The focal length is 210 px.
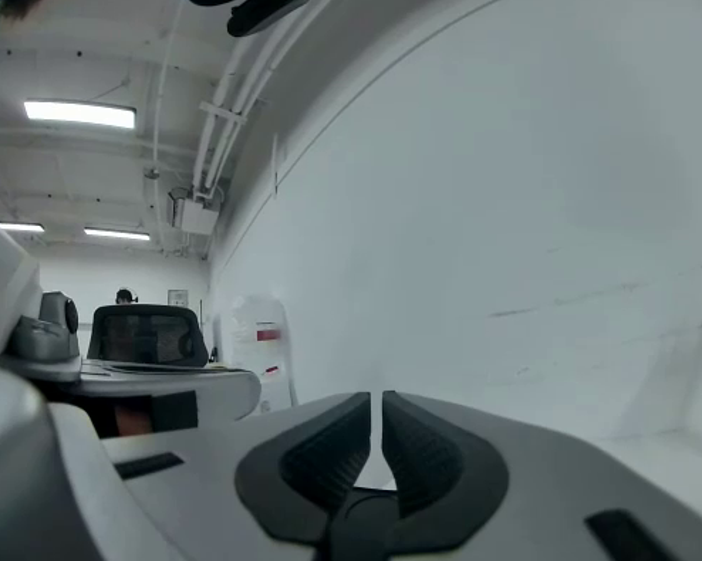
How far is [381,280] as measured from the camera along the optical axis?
639 millimetres

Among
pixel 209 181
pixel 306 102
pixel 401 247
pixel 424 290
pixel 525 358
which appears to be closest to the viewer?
pixel 525 358

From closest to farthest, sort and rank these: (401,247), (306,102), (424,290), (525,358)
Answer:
1. (525,358)
2. (424,290)
3. (401,247)
4. (306,102)

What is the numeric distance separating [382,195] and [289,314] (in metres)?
0.78

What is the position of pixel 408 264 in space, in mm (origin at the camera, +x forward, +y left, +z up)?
(567, -156, 43)

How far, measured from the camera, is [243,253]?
195.4cm

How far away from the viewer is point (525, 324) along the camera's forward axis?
337 mm

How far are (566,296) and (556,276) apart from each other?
0.04 meters

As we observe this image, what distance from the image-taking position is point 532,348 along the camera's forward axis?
321 mm

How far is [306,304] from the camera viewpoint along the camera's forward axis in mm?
983

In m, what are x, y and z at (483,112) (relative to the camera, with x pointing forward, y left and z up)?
(0.403, -0.324, 0.433)

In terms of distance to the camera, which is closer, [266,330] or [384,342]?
[384,342]

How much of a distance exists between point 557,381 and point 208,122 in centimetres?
226.9

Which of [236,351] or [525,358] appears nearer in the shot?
[525,358]

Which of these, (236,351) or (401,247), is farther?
(236,351)

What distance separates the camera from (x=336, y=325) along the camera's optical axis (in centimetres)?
80.0

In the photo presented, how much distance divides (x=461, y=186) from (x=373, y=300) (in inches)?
16.05

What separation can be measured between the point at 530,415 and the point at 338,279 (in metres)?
0.70

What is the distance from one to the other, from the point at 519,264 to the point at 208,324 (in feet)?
16.49

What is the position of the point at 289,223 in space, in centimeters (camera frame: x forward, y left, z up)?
(119.0, 35.2, 32.1)

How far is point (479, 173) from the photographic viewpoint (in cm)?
42.2

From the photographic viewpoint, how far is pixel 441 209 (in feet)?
1.64

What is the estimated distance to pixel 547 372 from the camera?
290mm
